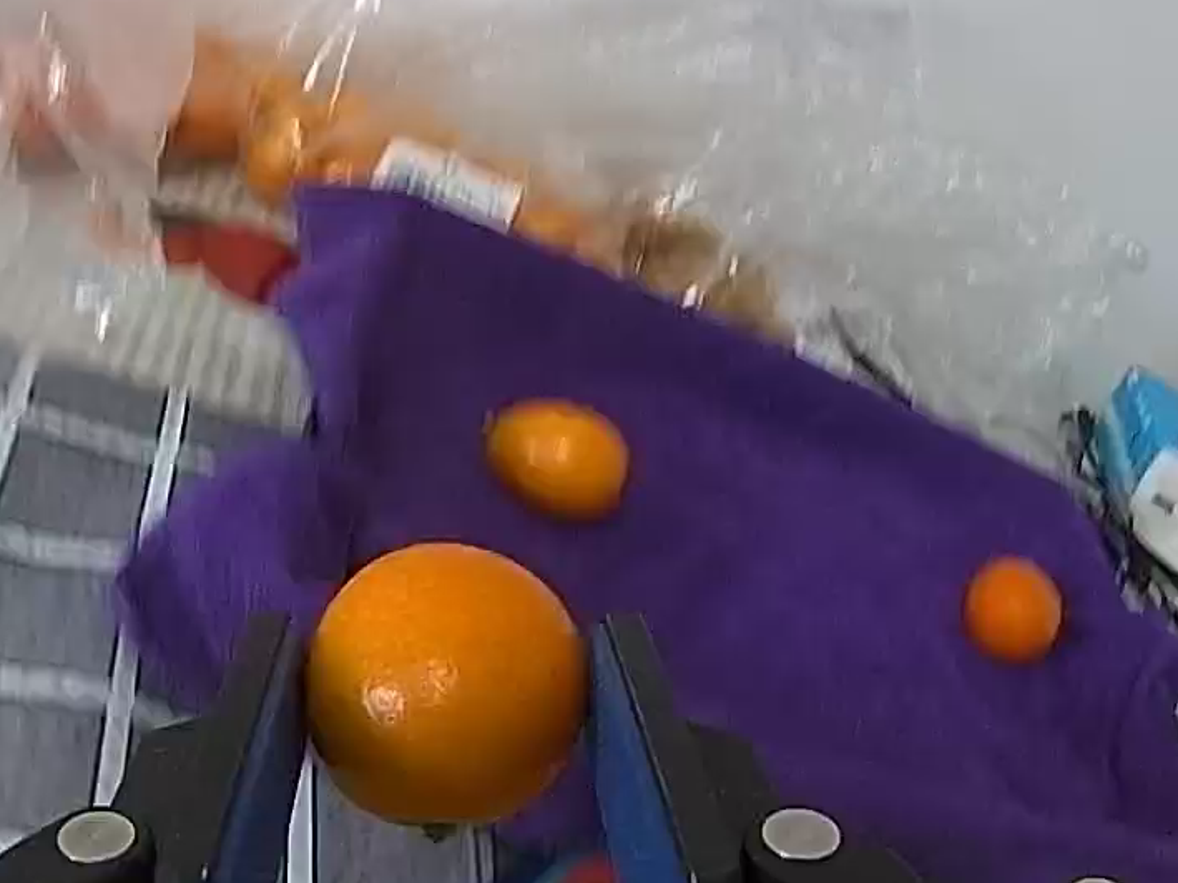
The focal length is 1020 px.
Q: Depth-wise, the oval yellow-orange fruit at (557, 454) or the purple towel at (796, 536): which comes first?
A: The oval yellow-orange fruit
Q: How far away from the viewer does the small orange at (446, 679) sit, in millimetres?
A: 103 mm
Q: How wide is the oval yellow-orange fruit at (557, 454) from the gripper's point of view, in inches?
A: 1.7 in
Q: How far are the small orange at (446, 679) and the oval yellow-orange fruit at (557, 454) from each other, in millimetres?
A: 194 mm
